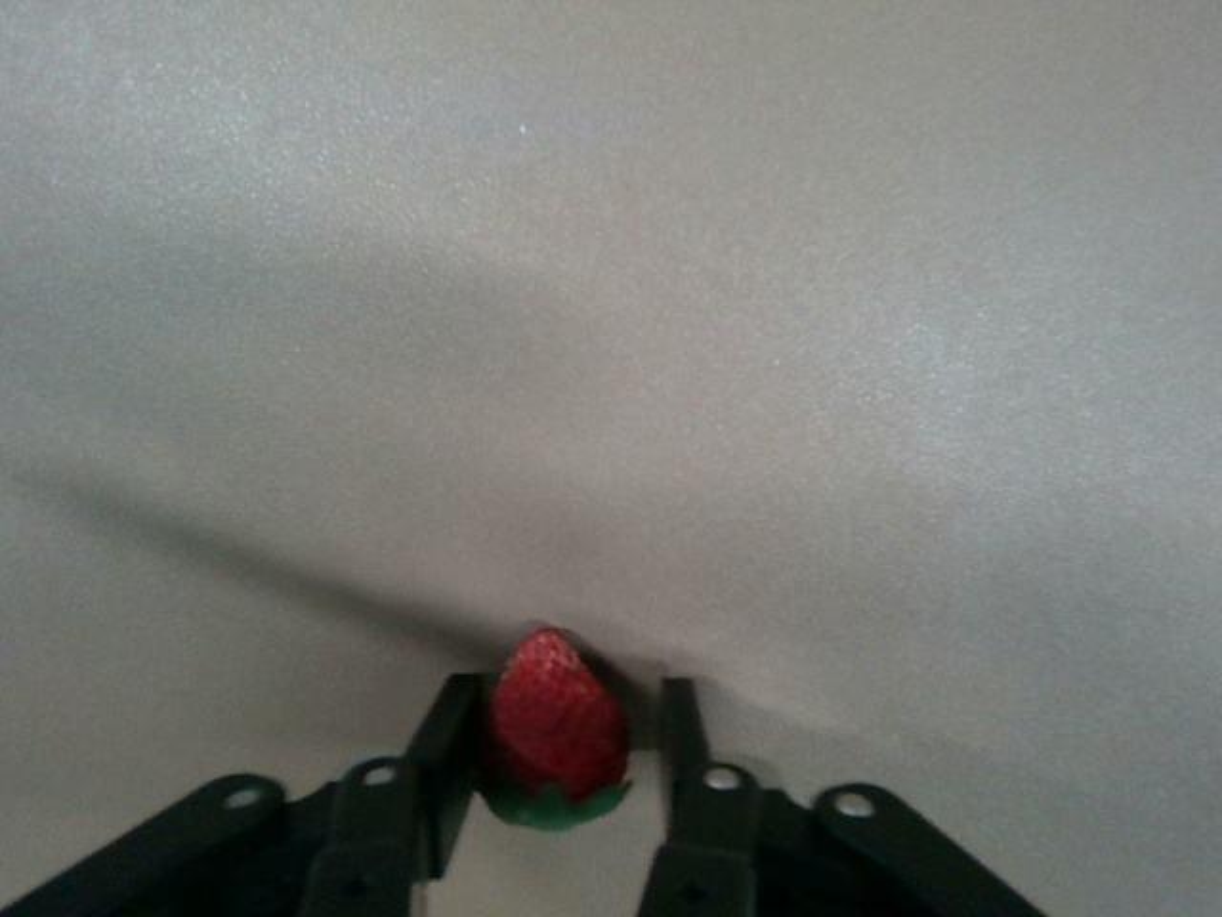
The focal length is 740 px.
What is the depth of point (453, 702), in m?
0.15
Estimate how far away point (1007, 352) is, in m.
0.15
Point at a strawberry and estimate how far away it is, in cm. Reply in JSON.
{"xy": [558, 726], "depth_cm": 13.9}
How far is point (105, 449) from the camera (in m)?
0.15
